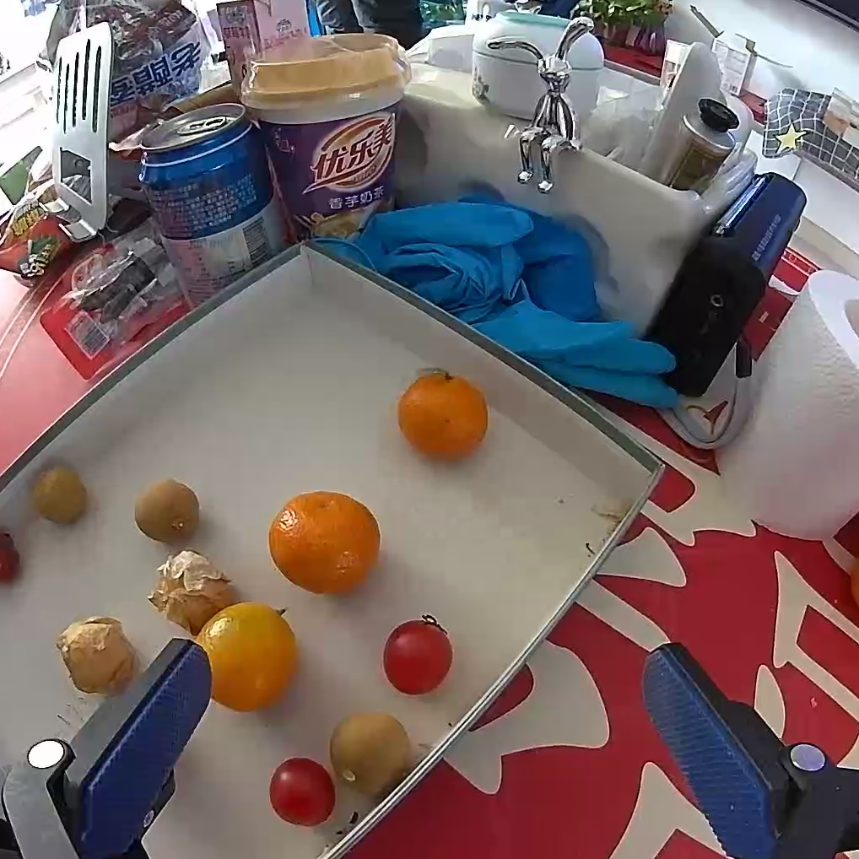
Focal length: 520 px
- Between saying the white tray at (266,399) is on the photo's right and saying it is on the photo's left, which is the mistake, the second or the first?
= the first
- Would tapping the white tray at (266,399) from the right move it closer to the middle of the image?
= no
